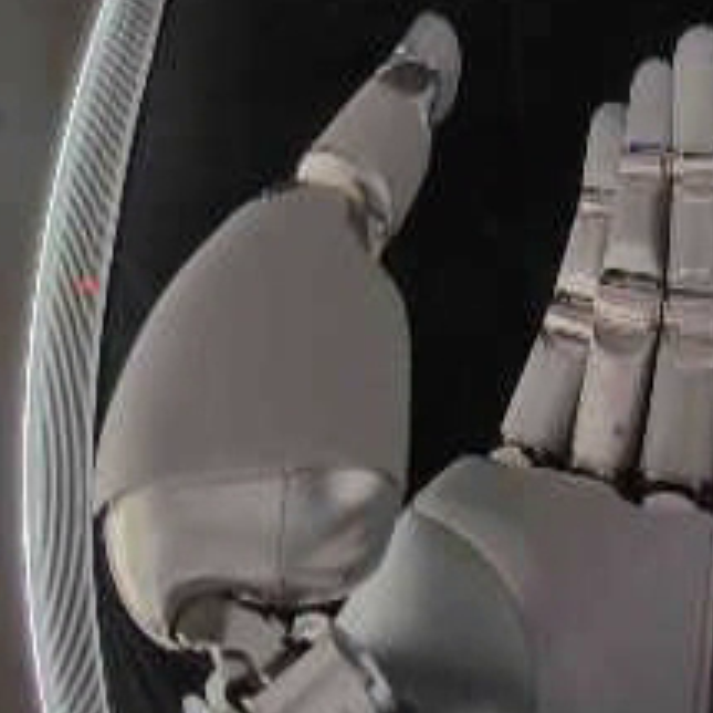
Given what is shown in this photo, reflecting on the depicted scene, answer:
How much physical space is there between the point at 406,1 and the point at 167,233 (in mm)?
843

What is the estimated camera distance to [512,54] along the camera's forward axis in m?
0.639

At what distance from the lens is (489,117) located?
66.7 cm

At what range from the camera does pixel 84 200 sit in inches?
54.26

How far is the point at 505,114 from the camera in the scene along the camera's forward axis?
0.648 meters

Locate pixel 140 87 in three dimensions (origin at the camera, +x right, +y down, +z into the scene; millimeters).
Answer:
(-811, -700, 1441)

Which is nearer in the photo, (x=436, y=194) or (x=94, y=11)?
(x=436, y=194)

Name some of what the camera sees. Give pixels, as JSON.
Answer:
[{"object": "bare palm", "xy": [621, 538]}]

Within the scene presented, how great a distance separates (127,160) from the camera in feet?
4.760

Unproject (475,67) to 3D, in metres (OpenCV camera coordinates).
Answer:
(0.193, -0.392, 0.680)

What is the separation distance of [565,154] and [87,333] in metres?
1.481

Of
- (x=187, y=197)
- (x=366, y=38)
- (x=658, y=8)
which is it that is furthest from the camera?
(x=187, y=197)

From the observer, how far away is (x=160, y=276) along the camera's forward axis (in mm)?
1248

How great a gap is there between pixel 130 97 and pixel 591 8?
1492 millimetres

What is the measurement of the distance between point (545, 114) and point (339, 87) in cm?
44.9

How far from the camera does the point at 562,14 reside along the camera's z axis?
1.910 feet

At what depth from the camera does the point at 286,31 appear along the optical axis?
0.987 meters

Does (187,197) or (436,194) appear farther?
(187,197)
